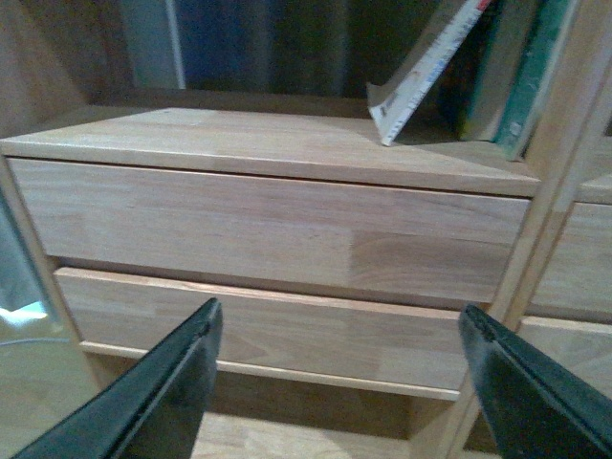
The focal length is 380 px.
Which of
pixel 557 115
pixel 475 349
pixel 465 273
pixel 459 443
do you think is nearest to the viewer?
pixel 475 349

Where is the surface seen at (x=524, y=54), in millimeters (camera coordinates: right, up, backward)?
(221, 182, -381)

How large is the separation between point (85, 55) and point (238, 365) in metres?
0.497

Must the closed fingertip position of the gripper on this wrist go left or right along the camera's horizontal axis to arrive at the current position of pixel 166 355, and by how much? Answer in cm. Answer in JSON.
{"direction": "left", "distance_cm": 3.7}

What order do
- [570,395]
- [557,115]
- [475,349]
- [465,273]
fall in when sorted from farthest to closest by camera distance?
1. [465,273]
2. [557,115]
3. [475,349]
4. [570,395]

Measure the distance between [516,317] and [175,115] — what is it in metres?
0.500

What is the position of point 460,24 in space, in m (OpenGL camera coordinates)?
(0.147, 0.199, -0.358)

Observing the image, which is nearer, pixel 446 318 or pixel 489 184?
pixel 489 184

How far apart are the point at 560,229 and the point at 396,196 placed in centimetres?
16.7

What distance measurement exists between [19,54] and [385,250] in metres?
0.475

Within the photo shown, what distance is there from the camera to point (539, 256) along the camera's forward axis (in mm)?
392

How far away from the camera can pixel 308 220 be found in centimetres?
40.6

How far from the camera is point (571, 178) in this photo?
34.6 cm

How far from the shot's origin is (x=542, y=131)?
1.175 ft

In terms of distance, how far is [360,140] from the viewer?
1.437 feet

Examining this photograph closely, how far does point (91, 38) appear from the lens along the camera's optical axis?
0.549m

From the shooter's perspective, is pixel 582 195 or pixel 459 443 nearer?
pixel 582 195

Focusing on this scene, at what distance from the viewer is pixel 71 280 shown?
511 mm

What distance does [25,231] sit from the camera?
47.9 cm

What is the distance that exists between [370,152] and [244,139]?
14.2cm

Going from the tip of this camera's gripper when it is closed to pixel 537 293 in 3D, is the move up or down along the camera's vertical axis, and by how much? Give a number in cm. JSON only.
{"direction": "down", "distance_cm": 4.3}

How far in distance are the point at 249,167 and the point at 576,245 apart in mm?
340

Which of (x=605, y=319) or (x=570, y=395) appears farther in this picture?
(x=605, y=319)

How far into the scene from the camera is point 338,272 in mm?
438

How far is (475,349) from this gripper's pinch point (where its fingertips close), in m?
0.034

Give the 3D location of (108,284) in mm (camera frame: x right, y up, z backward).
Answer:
(-262, -66, -504)

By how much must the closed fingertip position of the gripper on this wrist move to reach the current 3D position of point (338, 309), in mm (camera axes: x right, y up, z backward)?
(32, -70, -366)
